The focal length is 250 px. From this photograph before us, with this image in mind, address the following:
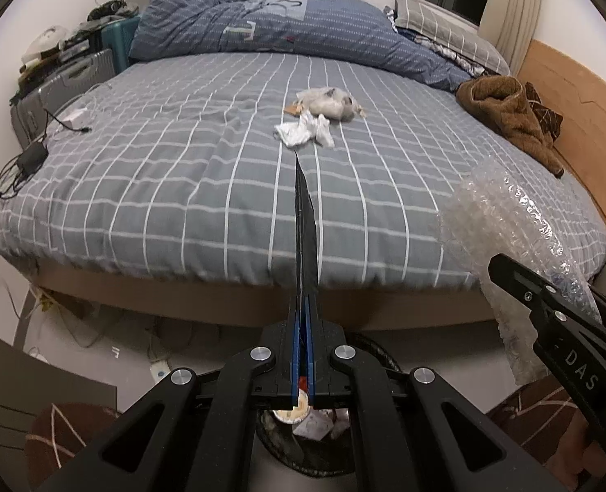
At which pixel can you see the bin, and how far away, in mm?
(303, 451), 364 mm

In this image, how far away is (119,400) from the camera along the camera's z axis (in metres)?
0.480

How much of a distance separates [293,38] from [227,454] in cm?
108.7

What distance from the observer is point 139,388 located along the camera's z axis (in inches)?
20.45

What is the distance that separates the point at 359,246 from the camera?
257 mm

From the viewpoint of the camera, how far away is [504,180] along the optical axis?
0.378 ft

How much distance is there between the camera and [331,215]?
262 mm

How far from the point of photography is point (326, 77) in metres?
0.615

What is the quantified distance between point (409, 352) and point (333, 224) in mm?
624

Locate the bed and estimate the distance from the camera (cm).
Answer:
[180, 173], 27.0 cm

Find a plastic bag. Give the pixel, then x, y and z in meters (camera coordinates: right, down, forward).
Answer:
[330, 104], at (0.045, -0.233, 0.368)

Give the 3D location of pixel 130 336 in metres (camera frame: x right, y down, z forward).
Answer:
(-0.529, 0.279, 0.604)

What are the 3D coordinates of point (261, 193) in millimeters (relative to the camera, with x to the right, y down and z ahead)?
(-44, -56, 261)

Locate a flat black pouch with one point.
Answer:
(305, 238)

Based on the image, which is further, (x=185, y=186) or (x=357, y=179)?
(x=357, y=179)

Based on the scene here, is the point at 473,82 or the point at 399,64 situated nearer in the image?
the point at 473,82

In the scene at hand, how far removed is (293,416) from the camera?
1.526 feet

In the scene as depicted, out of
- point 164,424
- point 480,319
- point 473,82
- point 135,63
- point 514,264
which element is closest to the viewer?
point 164,424

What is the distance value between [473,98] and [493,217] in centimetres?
87.5

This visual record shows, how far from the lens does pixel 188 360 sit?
60.2 centimetres

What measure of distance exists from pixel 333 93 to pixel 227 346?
2.179 ft
